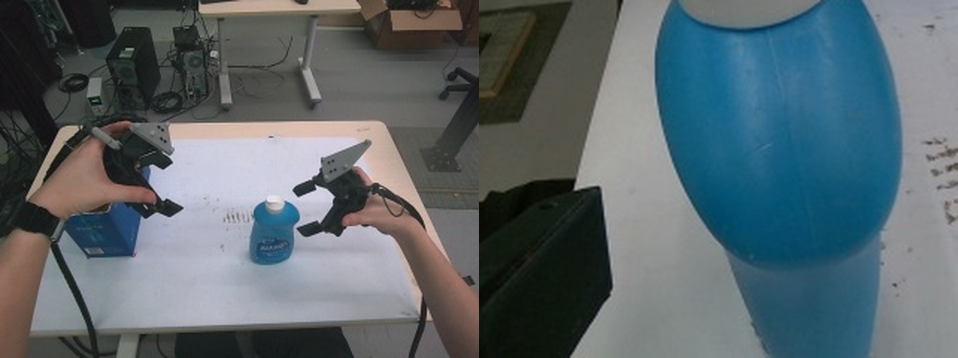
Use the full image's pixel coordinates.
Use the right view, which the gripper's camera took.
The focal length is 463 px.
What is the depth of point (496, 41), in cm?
152.9
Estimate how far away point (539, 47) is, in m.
1.52
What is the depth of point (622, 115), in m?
0.33
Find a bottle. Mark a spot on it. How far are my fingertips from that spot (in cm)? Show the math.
Where the fingertips would meet: at (817, 204), depth ≈ 11.2 cm
Bottle: at (783, 168), depth ≈ 8.6 cm
Ahead = object depth - fingertip depth = 8.6 - 11.2 = -2.6 cm
Right of the fingertips ≈ -0.8 cm
Down from the fingertips ≈ -0.8 cm
Total distance = √(ahead² + right² + down²) = √((-2.6)² + (-0.8)² + (-0.8)²) = 2.8 cm
